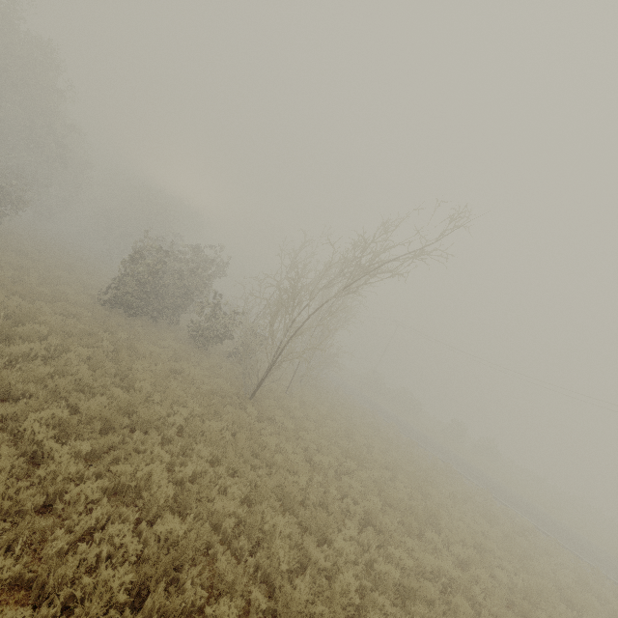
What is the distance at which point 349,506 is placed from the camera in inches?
379

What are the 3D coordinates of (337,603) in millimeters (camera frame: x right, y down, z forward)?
(526, 5427, 5703)

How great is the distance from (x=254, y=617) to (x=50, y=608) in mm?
2936

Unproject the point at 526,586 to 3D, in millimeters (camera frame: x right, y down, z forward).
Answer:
(7421, 9462, 10531)

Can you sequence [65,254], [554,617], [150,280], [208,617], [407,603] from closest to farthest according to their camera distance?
[208,617], [407,603], [554,617], [150,280], [65,254]

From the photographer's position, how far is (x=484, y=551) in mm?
10984

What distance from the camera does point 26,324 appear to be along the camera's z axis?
1037 cm

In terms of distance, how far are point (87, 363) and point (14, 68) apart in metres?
29.1

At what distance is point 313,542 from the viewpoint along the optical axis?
7.13 metres

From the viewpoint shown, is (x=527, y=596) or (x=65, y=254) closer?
(x=527, y=596)

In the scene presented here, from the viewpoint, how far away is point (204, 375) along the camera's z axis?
15.2m

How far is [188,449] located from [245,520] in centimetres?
320

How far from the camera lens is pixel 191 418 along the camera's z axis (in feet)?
32.6

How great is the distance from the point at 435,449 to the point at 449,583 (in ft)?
63.2

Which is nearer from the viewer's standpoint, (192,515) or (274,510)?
(192,515)

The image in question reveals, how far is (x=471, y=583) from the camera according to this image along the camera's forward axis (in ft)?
27.9

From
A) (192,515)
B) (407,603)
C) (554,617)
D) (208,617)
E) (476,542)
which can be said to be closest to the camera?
(208,617)

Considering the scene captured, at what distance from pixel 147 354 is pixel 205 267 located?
13220 mm

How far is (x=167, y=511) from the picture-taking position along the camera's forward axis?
591 cm

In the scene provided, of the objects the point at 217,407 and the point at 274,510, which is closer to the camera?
the point at 274,510
